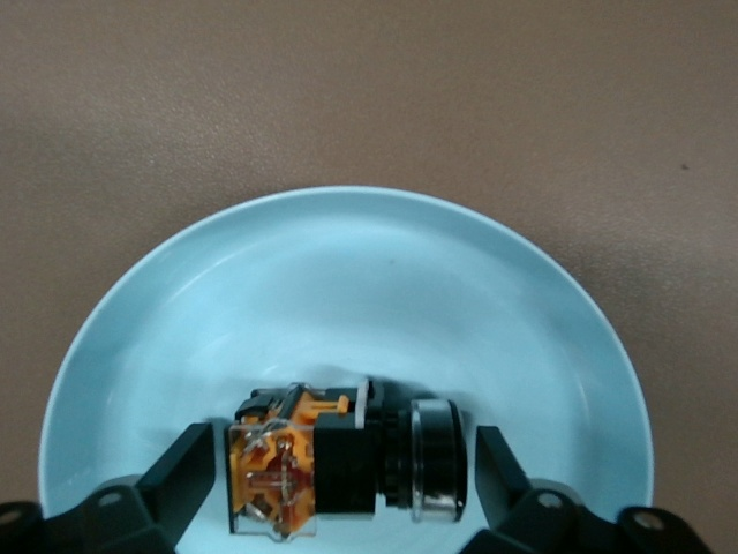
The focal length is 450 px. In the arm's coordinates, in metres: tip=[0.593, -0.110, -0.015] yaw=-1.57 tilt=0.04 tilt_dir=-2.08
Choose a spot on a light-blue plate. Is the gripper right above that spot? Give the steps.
Light-blue plate: at (329, 285)
Spot straight below the gripper: (344, 451)
Error right in the image ≈ -0.003 m
Error up in the image ≈ 0.063 m
Image right, in the arm's axes = (cos(yaw), sin(yaw)) = (cos(-1.57), sin(-1.57)) = (0.001, -1.000)
Image up, in the arm's axes = (-sin(yaw), cos(yaw)) = (1.000, 0.001)
Move = error right * image right + error up * image up = -0.003 * (0.001, -1.000) + 0.063 * (1.000, 0.001) = (0.063, 0.003) m
Target = tip + move = (0.593, -0.110) + (0.063, 0.003) = (0.656, -0.107) m
Distance to move = sqrt(0.063^2 + 0.003^2) = 0.063 m
Lined up (within 0.02 m)? 0.063 >= 0.02, so no
